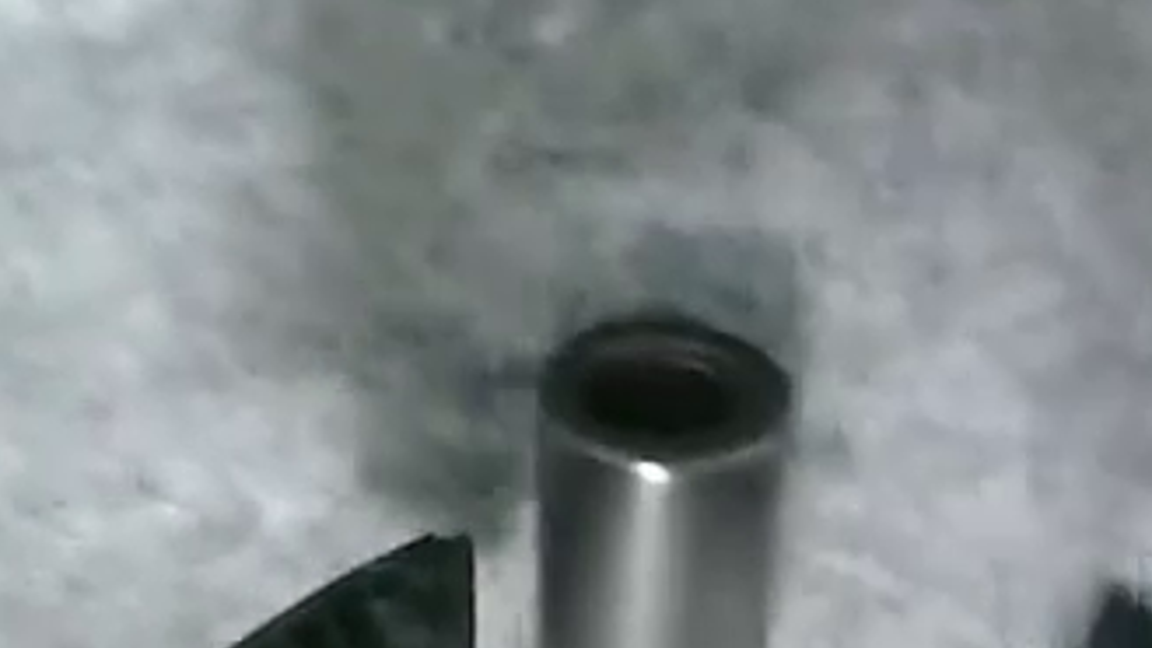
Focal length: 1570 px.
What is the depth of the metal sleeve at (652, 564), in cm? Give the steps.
Physical size ≈ 1.7 cm
Opposite edges: (537, 556), (774, 573)
Size in the image = sqrt((774 - 537)^2 + (573 - 556)^2) = 238 px
Distance from the camera = focal length * physical size / size in the image = 1570 * 1.7 / 238 = 11.2 cm
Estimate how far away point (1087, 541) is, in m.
0.129
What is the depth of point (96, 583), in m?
0.127
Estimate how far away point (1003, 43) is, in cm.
10.7
